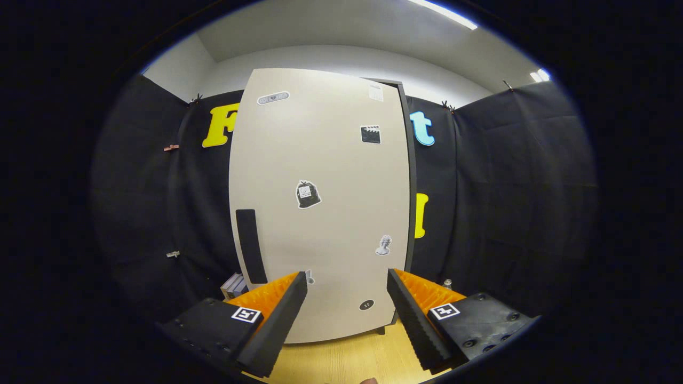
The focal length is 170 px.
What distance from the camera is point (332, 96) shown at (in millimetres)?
267

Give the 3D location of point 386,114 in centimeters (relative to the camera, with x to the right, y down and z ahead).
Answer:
(8.2, -19.8, 31.2)

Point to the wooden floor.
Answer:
[347,362]

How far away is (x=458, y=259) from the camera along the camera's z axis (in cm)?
88.0

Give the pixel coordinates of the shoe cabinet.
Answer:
(320, 202)

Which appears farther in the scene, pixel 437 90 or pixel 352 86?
pixel 437 90

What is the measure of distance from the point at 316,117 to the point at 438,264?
1.143m

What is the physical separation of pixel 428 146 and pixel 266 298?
1.044 meters

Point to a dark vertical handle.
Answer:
(251, 245)

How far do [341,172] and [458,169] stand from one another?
3.183 ft

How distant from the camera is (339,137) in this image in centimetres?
28.1

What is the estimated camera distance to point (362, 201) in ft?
0.999

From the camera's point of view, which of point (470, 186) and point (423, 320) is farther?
point (470, 186)

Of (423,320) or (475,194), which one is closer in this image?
(423,320)

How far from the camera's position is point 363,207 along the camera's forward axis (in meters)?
0.306

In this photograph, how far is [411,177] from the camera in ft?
1.096

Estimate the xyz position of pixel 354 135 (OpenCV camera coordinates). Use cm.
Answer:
(1.5, -12.9, 29.1)

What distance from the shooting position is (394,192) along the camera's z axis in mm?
324

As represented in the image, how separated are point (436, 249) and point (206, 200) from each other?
1.331m

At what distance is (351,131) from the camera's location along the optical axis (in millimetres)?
288
